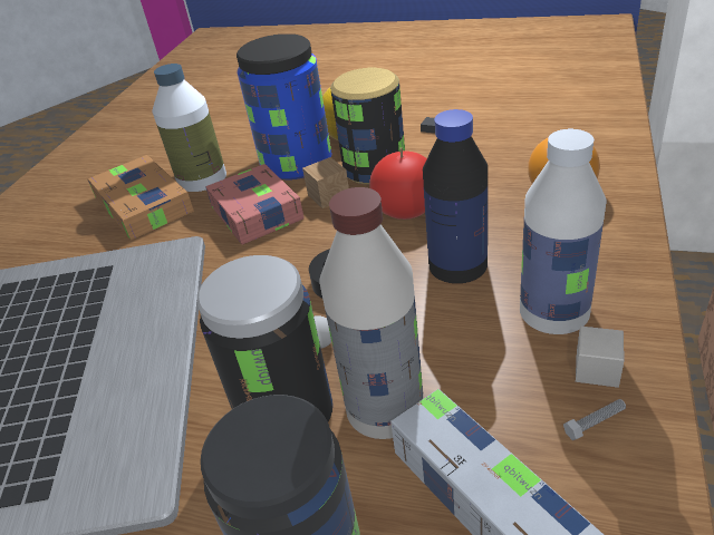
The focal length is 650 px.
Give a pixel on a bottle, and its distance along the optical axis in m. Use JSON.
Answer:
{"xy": [370, 315], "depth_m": 0.391}

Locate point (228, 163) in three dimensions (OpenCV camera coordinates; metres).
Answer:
(-0.162, -0.131, 0.816)

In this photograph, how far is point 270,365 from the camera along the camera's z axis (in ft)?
1.340

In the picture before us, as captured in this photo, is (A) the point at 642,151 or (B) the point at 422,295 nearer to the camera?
(B) the point at 422,295

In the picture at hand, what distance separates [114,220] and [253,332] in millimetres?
418

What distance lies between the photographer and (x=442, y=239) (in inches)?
22.10

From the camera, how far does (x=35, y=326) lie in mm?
595

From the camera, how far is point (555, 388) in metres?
0.484

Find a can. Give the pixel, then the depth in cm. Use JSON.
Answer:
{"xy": [367, 119], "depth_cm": 68.1}

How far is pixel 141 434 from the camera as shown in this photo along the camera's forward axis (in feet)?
1.583

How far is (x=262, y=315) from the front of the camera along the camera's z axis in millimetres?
390

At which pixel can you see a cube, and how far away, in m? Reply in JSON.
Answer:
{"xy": [325, 181], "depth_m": 0.693}

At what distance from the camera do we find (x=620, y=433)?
448 millimetres

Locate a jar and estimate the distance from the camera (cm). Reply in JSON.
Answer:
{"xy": [263, 332], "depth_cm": 39.5}

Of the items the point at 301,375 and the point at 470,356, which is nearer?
the point at 301,375

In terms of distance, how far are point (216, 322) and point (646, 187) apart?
1.589 ft

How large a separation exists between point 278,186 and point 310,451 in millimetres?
415

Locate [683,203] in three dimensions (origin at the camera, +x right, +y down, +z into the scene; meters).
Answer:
(0.802, -0.158, 1.597)

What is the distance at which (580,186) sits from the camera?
0.450 meters

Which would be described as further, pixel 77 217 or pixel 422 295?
pixel 77 217

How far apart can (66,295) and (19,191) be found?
0.279 meters
